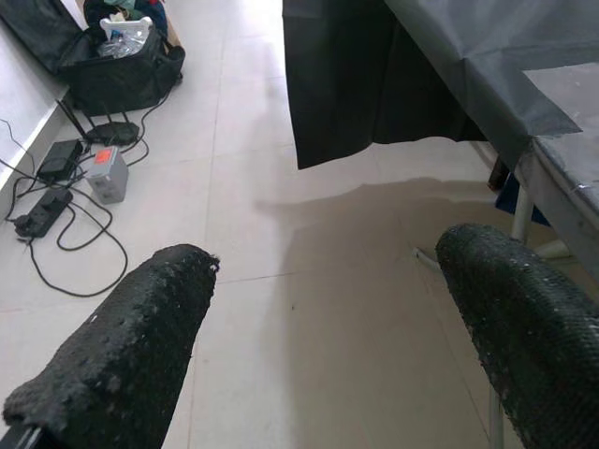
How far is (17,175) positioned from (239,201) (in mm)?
787

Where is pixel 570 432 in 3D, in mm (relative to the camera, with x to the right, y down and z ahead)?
(45, 34, 64)

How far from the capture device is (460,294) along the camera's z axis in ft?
0.30

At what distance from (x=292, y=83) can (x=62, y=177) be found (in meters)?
0.97

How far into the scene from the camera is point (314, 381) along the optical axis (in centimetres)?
81.5

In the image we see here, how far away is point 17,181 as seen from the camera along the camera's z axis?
4.269ft

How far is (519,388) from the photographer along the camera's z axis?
0.225ft

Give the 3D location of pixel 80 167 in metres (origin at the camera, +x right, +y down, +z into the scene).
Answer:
(-0.787, -0.220, 1.377)

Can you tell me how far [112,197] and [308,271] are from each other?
69.4cm

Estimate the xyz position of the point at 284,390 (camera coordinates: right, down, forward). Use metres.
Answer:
(-0.033, 0.340, 0.807)

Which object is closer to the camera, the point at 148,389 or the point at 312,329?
the point at 148,389

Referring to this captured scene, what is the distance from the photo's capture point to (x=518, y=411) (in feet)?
0.23

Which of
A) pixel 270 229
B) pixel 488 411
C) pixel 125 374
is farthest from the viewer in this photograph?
pixel 270 229

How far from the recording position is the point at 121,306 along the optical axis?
2.68 inches

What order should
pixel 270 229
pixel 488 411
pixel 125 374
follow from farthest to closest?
pixel 270 229 > pixel 488 411 > pixel 125 374

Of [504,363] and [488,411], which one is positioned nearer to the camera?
[504,363]

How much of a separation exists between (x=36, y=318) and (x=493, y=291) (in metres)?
1.15

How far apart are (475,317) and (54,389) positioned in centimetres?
8.2

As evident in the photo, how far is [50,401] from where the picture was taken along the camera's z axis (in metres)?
0.06

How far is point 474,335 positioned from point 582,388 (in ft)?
0.07

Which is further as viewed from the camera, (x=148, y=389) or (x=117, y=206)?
(x=117, y=206)

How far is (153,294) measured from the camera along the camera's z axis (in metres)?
0.07

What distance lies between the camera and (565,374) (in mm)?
60
